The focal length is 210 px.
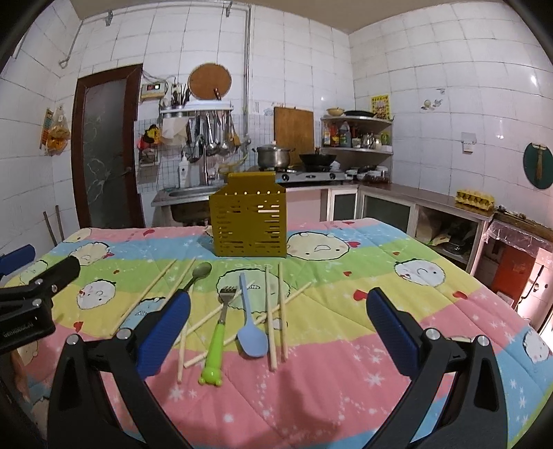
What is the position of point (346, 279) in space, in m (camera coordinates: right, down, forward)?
(0.113, 0.086, 0.329)

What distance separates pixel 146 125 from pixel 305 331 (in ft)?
5.902

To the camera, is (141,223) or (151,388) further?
(141,223)

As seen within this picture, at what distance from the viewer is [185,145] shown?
1.499 meters

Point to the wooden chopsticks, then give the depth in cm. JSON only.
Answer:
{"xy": [269, 318], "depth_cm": 24.9}

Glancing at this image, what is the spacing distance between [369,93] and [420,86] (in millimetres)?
675

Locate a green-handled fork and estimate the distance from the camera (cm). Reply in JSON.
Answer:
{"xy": [218, 332], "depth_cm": 22.2}

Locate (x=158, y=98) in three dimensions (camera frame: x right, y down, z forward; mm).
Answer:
(-959, -1034, 1295)

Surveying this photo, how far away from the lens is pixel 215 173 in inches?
64.86

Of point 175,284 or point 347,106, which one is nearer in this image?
point 175,284

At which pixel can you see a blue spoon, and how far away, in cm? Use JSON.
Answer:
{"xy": [250, 332], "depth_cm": 22.6}

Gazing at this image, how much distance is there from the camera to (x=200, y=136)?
4.388 ft

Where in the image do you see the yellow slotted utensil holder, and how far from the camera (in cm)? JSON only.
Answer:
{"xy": [249, 221], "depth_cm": 41.7}

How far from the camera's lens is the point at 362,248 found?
0.438 m

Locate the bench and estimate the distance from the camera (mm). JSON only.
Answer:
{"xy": [345, 380], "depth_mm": 159}

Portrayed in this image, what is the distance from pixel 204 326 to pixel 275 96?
6.590 ft

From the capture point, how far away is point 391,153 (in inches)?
72.51

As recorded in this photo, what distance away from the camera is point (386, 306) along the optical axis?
0.084m

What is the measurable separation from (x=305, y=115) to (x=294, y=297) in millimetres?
2008

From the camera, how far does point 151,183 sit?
1491mm

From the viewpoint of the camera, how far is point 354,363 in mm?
178

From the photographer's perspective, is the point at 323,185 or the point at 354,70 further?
the point at 354,70

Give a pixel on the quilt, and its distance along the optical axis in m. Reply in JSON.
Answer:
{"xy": [345, 363], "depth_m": 0.180}
